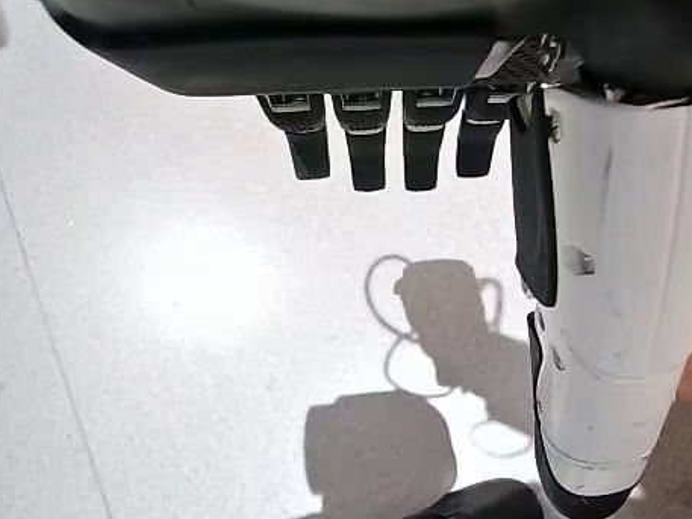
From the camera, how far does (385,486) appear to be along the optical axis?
0.514 metres

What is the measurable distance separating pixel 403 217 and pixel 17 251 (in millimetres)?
504

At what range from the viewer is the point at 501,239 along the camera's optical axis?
1.867 feet

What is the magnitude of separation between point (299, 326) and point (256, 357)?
0.191 feet

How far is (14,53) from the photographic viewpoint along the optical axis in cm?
79.5

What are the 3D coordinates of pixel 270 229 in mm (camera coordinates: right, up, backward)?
(-95, 39, -627)

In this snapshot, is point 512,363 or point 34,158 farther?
point 34,158

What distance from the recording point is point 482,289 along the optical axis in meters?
0.556

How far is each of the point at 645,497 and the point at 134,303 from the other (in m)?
0.596

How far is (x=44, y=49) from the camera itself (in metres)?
0.786

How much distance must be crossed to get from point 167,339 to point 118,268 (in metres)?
0.119

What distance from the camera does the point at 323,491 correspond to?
524 millimetres

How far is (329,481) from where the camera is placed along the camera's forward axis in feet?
1.723

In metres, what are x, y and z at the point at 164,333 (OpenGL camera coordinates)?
(-0.212, -0.086, -0.609)

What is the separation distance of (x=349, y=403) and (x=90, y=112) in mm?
555

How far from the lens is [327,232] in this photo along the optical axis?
2.007ft

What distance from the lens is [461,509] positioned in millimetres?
468

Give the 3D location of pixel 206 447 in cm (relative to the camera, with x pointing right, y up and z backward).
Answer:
(-14.7, -19.9, -55.9)

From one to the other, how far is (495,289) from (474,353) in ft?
0.250
